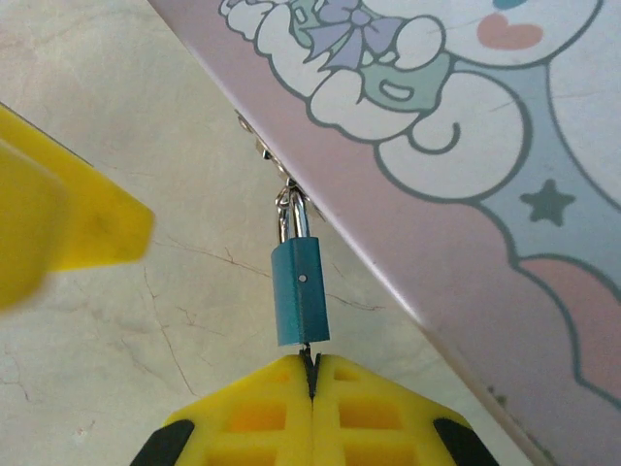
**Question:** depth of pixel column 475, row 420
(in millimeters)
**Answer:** About 105 mm.

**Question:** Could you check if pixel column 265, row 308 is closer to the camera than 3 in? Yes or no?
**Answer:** no

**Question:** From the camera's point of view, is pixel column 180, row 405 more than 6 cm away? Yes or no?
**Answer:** yes

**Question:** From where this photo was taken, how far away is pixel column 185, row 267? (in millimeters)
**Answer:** It's roughly 161 mm from the lens.

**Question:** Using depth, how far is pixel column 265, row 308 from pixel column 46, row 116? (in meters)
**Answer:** It's about 0.211 m.

